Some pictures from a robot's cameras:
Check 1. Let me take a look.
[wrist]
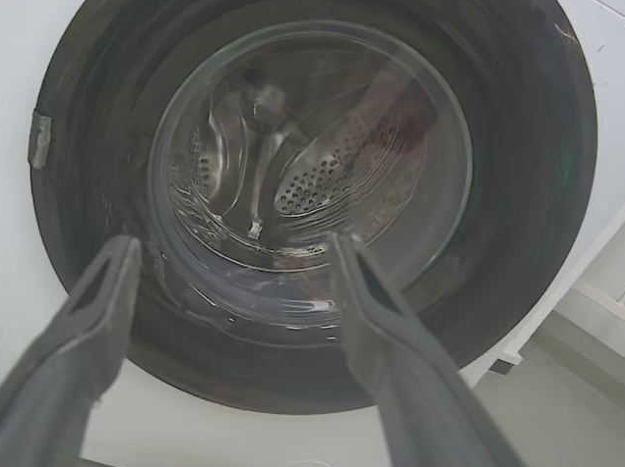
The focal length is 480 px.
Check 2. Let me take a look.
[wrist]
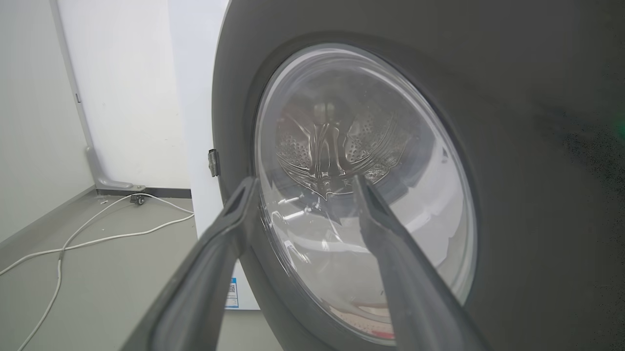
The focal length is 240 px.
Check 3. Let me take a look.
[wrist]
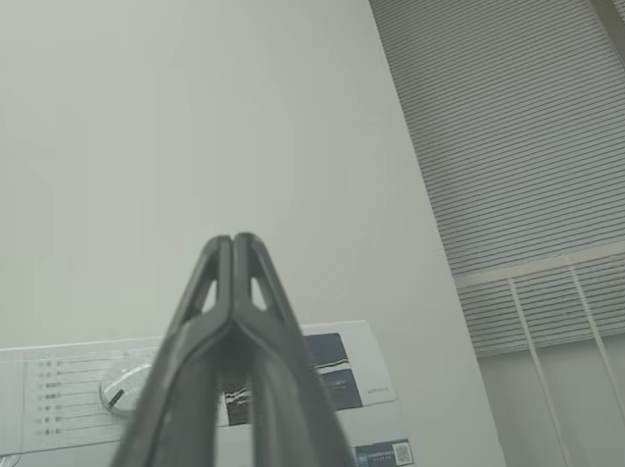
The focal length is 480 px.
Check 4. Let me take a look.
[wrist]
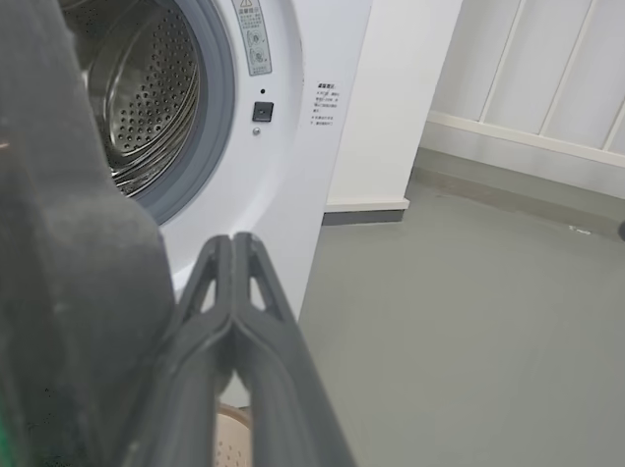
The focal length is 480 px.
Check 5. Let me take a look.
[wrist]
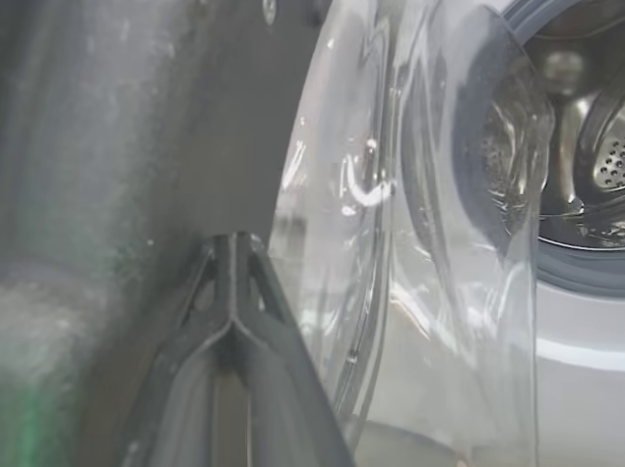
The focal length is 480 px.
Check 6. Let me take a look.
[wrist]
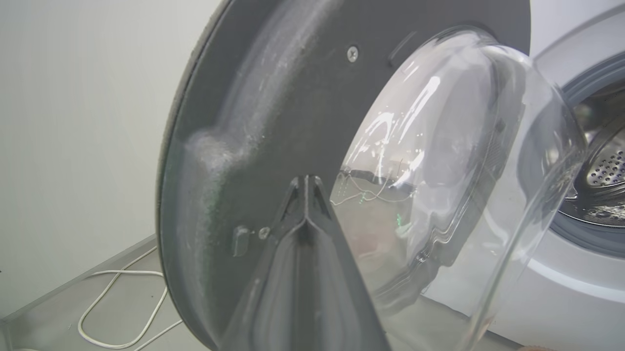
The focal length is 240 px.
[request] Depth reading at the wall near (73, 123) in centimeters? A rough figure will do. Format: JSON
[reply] {"estimate_cm": 56}
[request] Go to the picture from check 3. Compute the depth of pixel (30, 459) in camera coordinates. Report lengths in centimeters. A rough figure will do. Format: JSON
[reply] {"estimate_cm": 40}
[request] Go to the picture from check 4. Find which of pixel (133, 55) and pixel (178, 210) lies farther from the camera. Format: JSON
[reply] {"estimate": "pixel (133, 55)"}
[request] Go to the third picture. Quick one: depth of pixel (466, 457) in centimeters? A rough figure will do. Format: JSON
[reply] {"estimate_cm": 115}
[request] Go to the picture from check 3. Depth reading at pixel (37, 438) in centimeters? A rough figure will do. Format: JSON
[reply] {"estimate_cm": 41}
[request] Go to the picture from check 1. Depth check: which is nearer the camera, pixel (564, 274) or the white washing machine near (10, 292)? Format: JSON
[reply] {"estimate": "white washing machine near (10, 292)"}
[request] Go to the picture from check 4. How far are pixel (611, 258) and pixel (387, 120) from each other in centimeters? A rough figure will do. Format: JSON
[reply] {"estimate_cm": 80}
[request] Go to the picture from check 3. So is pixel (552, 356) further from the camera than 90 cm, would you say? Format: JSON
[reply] {"estimate": true}
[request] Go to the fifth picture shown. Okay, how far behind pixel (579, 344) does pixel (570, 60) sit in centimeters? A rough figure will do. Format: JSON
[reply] {"estimate_cm": 22}
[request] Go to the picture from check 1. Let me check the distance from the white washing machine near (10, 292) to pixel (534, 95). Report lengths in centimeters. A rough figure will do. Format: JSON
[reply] {"estimate_cm": 53}
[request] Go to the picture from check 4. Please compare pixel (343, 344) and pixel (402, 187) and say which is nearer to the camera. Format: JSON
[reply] {"estimate": "pixel (343, 344)"}
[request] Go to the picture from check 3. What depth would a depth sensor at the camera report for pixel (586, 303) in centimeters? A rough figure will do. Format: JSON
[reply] {"estimate_cm": 171}
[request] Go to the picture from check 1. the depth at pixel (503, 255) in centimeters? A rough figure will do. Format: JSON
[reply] {"estimate_cm": 49}
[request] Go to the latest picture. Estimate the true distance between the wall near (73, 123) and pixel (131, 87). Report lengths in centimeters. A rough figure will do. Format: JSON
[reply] {"estimate_cm": 16}
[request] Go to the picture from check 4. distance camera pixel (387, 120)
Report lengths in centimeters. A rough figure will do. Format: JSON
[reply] {"estimate_cm": 133}
